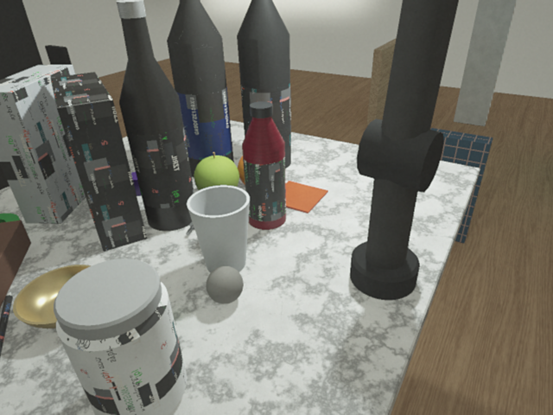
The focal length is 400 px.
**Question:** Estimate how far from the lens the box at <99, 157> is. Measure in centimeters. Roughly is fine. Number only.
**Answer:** 50

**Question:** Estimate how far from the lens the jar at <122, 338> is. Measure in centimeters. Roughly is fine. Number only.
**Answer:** 29

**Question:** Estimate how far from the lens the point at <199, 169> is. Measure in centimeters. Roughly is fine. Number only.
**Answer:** 64

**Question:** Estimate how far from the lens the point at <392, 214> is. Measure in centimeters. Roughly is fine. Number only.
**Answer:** 42

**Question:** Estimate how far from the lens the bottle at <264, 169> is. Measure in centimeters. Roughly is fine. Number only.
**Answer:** 54

